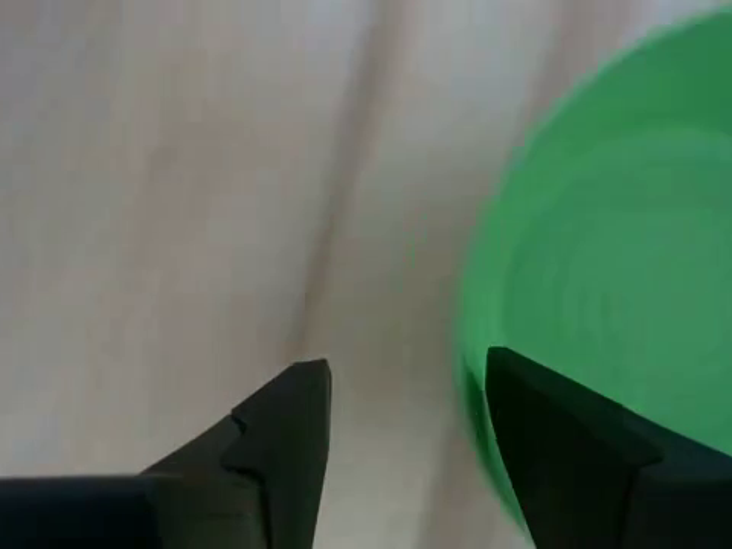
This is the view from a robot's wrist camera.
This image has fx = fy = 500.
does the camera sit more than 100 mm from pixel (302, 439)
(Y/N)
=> N
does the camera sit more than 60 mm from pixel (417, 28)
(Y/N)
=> Y
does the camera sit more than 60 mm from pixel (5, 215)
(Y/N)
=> Y
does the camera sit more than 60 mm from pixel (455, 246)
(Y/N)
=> Y
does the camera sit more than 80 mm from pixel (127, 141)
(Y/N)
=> Y
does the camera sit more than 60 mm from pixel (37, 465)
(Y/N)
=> Y
